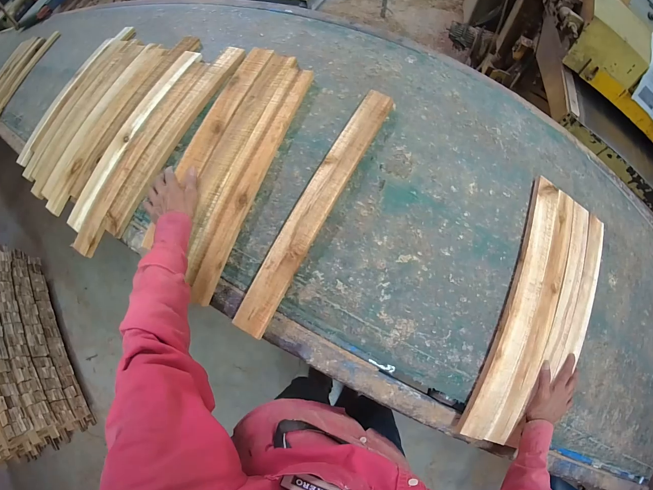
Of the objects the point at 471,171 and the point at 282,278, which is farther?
the point at 471,171

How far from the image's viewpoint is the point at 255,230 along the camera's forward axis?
54.0cm

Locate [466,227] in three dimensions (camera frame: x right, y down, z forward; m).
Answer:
(0.259, -0.034, 0.533)

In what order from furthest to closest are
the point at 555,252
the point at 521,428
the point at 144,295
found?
1. the point at 555,252
2. the point at 521,428
3. the point at 144,295

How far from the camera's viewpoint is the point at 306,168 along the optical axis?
0.56m

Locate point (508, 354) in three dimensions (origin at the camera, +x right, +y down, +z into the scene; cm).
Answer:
(32.3, 18.4, 45.2)

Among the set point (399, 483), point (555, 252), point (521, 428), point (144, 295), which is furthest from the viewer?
point (555, 252)

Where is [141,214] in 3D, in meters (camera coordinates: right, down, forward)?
(-0.373, -0.067, 0.550)

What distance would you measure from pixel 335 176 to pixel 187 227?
261 millimetres

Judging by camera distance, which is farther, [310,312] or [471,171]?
[471,171]

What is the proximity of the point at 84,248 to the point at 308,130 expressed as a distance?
0.53 metres

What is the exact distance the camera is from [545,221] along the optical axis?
1.674 ft

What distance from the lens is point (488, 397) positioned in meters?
0.44

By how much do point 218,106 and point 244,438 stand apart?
617 mm

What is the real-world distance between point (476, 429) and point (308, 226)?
18.07 inches

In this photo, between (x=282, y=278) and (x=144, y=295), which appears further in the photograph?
(x=282, y=278)

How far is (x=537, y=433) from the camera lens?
365 millimetres

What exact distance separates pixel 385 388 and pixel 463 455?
3.329ft

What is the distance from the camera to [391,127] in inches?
23.18

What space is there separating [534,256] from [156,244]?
646 millimetres

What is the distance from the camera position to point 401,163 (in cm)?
56.5

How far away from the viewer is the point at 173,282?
1.271 feet

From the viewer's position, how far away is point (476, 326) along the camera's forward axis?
49.1 centimetres
